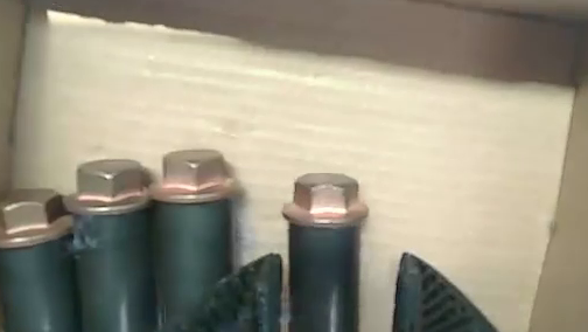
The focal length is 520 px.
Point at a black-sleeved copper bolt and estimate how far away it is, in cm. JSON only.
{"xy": [326, 214], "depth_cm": 12.1}
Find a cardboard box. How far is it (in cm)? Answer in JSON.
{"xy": [496, 88], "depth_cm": 13.6}
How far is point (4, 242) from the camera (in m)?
0.12
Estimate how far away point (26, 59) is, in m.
0.12
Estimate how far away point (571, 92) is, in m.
0.14
